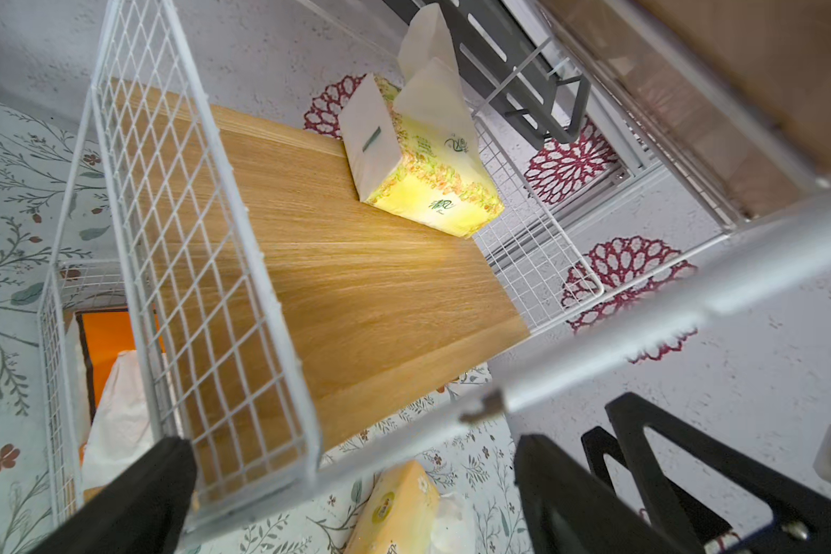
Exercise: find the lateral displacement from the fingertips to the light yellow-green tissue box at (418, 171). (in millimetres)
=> right 36
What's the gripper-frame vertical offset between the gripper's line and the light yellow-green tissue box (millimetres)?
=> up 26
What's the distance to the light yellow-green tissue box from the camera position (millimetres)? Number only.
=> 234
